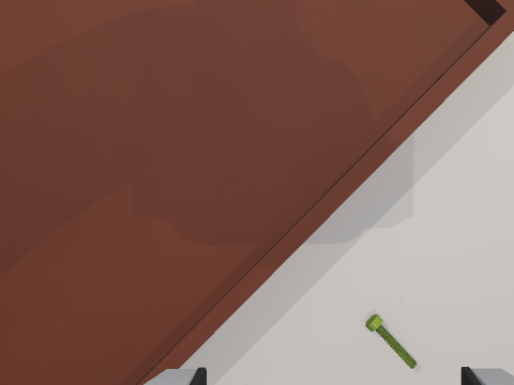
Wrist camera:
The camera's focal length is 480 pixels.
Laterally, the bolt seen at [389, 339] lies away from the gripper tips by 29 millimeters to the right.
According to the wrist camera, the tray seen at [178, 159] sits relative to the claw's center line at 50 millimeters up.
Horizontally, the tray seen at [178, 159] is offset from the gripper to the left.
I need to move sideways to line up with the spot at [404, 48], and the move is 35 millimeters to the right.
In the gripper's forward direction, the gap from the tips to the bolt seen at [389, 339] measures 99 millimeters.
